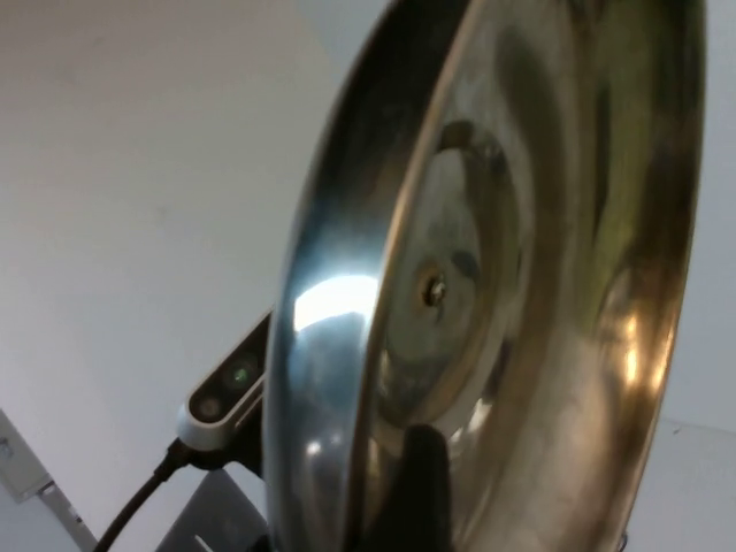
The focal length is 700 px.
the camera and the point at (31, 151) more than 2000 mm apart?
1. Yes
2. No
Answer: 2
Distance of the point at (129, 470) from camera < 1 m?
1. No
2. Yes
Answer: 2
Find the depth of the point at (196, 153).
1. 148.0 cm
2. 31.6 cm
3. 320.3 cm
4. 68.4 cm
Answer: 4
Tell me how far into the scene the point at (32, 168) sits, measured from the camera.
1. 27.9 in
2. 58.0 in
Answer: 1
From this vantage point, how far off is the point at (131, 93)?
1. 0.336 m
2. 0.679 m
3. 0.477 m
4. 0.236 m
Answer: 2
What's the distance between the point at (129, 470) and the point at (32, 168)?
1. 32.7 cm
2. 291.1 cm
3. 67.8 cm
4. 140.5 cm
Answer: 1
